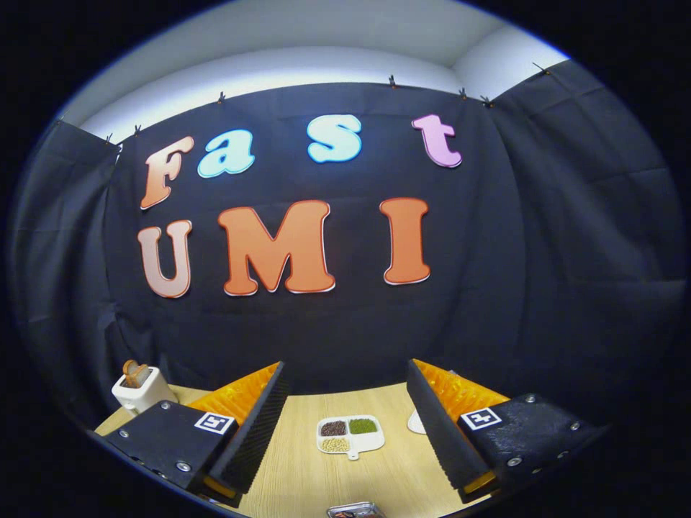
How much deeper does point x=358, y=136 sit in the image than point x=209, y=398, in inches?

24.6in

From where this photo was taken, how far away is point x=374, y=364, in inches?

28.3in

Let me know the depth of point x=516, y=173. Measure in inches.

28.8in

Is point x=242, y=287 less than 58in out from the lens? Write 1 for yes and 0 for no.

1

Less than 13in from the camera: is that where point x=422, y=143 is? Write 1 for yes and 0 for no.

0

